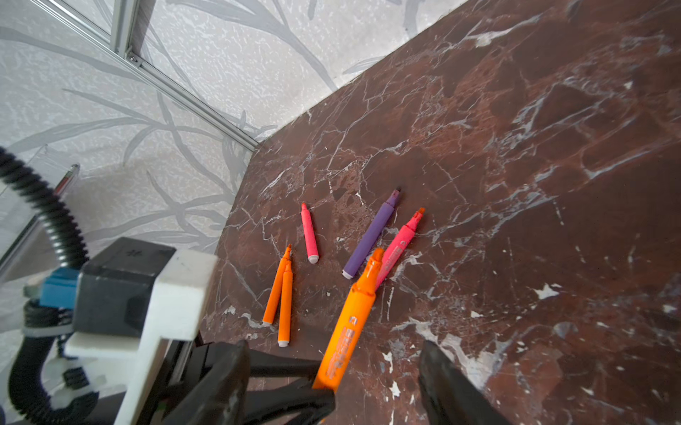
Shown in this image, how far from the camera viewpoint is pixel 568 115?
0.675 feet

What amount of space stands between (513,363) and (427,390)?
0.132 meters

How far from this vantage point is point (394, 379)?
0.713 feet

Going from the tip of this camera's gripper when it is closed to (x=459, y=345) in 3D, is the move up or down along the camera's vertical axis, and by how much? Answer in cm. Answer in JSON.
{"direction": "down", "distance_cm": 4.9}

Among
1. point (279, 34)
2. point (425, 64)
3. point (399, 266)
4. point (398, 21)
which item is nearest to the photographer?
point (399, 266)

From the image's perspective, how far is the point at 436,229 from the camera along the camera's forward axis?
0.247 meters

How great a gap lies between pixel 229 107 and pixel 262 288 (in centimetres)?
55.6

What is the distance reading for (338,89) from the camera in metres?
0.585

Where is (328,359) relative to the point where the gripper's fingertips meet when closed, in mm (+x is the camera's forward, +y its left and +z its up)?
(57, 1, -35)

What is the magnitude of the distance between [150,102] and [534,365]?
899 mm

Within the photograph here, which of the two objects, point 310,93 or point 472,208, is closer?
point 472,208

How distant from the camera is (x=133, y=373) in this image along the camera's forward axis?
0.101 metres

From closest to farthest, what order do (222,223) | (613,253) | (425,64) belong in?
(613,253), (425,64), (222,223)

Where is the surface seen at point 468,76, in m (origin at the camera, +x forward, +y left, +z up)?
(0.297, -0.170, 0.160)

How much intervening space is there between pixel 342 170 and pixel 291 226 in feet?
0.445

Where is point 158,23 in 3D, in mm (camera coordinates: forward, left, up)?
(542, 391, 406)

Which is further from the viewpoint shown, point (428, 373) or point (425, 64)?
point (425, 64)

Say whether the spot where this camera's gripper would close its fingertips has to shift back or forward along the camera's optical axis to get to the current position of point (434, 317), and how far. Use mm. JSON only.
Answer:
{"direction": "forward", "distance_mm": 121}

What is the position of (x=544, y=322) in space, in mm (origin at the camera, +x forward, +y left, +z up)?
(166, -148, -70)

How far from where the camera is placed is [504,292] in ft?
0.618

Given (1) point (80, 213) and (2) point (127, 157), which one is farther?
(2) point (127, 157)

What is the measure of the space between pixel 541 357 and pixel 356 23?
0.528m

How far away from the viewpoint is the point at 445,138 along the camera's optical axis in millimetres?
284

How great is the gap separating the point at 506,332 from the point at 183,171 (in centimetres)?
79.5

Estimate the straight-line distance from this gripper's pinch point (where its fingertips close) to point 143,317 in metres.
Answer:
0.076

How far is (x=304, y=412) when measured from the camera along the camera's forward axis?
0.151m

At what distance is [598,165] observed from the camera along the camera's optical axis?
7.06 inches
